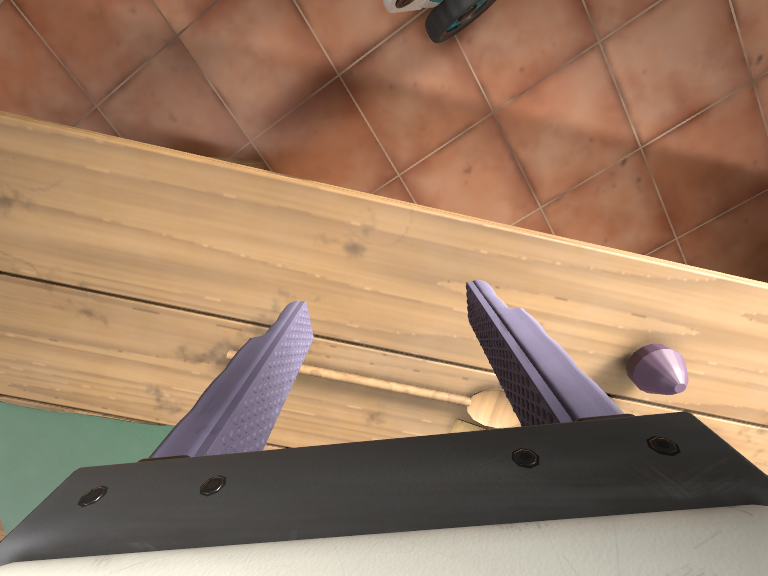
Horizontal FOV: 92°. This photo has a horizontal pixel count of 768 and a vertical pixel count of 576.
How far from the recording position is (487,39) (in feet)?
3.421

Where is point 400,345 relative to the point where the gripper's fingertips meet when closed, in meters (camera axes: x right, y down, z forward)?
(0.015, 0.047, 0.173)

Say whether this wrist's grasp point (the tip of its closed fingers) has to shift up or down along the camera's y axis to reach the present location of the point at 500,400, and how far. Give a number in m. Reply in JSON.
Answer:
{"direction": "down", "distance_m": 0.107}

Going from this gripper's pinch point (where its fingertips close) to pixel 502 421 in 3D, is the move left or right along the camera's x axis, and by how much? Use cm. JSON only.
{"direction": "right", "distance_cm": 12.7}

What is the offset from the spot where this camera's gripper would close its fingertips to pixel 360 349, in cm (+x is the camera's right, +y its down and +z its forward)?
(-2.7, 5.1, 17.5)

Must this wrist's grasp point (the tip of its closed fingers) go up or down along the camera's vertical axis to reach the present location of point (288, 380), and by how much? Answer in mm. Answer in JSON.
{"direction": "down", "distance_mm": 28}

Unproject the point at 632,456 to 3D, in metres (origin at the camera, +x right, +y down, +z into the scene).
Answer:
(0.043, 0.029, 0.064)

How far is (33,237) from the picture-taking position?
0.350 meters

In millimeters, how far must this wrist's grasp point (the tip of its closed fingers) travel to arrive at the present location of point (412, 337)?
176

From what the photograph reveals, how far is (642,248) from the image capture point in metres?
1.230

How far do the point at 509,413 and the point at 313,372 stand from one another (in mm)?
215

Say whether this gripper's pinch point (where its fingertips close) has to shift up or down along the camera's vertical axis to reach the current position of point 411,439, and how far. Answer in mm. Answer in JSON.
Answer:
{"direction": "down", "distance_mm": 18}

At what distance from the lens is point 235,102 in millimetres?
1106

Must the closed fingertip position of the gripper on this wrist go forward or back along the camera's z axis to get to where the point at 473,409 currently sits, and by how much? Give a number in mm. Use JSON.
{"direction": "forward", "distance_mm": 190}

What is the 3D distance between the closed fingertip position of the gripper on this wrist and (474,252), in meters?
0.169

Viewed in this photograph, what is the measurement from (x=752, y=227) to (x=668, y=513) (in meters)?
1.649

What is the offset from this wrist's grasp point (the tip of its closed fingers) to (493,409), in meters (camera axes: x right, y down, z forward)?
(0.116, 0.118, 0.189)

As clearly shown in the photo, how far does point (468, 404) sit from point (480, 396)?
0.051 ft

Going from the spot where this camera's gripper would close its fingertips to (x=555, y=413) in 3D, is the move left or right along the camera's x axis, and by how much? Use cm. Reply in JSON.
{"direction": "right", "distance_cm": 4.1}

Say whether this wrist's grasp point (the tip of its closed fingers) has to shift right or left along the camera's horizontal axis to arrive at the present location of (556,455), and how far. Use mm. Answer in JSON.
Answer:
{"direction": "right", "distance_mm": 29}
